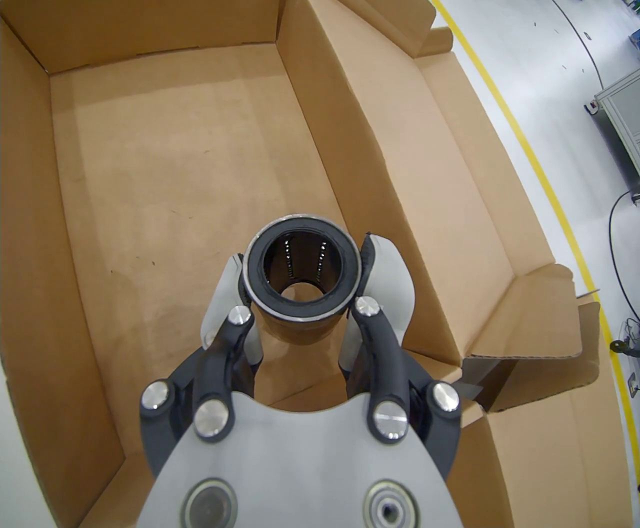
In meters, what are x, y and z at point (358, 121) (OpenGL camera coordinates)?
(0.031, 0.091, -0.160)

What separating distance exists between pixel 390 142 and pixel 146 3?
21.2cm

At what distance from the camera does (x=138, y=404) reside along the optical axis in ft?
0.491

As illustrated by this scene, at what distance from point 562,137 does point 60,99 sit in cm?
240.3

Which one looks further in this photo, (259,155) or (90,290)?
(259,155)

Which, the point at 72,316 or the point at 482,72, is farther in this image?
the point at 482,72

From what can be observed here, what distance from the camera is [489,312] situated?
0.584ft

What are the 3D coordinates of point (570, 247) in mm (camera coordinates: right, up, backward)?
(1456, 38, -1233)

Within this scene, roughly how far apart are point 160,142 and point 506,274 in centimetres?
36.2

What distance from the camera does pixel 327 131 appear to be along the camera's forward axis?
0.194 m

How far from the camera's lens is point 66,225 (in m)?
0.160

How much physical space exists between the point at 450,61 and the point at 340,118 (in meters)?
0.270

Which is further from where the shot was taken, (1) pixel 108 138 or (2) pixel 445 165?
(2) pixel 445 165

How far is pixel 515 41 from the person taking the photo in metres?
1.584

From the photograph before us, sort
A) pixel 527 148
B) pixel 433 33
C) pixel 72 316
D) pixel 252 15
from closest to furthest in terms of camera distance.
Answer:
pixel 72 316, pixel 252 15, pixel 433 33, pixel 527 148

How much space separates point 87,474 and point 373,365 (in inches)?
6.30

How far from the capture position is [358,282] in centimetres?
10.1

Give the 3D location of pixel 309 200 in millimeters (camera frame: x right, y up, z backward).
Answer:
(-3, 46, -205)

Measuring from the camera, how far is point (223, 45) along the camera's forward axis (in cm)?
21.4

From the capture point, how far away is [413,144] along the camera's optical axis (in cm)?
18.5

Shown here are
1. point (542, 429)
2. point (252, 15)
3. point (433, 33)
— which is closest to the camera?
point (542, 429)

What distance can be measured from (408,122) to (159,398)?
235 millimetres

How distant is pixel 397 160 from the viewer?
0.522 ft
